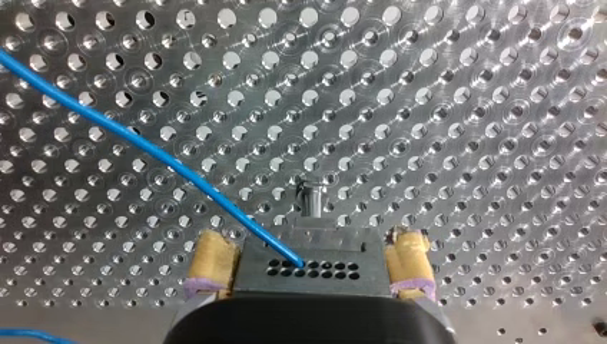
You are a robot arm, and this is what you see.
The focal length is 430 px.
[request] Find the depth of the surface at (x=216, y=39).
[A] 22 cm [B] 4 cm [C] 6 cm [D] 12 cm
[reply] A
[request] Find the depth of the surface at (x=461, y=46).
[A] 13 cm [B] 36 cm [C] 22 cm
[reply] C
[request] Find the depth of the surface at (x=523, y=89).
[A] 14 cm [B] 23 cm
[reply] B
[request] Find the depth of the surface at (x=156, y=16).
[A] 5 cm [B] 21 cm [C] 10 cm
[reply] B
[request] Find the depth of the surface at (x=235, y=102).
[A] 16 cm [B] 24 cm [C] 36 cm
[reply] B
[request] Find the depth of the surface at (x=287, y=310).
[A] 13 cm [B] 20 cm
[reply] A
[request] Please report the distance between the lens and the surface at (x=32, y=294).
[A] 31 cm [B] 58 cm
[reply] A
